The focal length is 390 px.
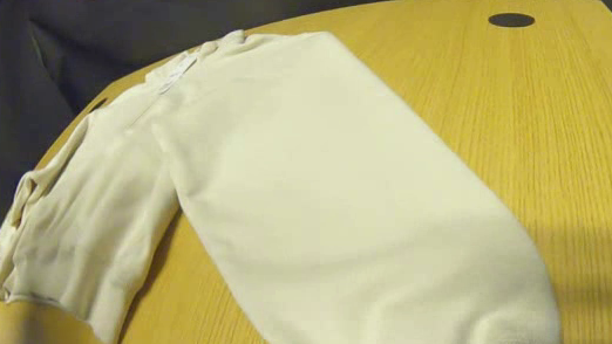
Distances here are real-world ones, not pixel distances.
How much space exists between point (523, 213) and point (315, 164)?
0.145 m

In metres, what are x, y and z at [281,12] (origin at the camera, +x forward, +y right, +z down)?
(0.684, -0.081, -0.350)

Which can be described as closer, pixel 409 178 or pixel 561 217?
pixel 561 217

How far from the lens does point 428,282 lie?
0.532 feet

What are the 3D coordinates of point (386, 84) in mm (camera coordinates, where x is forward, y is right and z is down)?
(335, 67, -91)

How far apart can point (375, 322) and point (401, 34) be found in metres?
0.390

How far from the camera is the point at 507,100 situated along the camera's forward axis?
0.260m

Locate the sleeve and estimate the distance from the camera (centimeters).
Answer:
[353,225], 21.2 centimeters

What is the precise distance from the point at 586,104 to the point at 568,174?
0.094 meters

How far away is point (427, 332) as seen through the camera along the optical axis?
142 mm

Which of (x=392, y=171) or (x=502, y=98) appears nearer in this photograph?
(x=392, y=171)

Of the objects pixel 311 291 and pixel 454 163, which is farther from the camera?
pixel 454 163

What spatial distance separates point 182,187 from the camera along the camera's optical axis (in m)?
0.308

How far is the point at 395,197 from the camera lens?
8.53 inches

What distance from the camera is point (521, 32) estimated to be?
1.163 feet

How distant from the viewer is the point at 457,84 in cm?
29.8

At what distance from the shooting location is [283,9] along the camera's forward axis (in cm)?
68.0

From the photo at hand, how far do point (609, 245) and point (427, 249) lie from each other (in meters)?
0.098
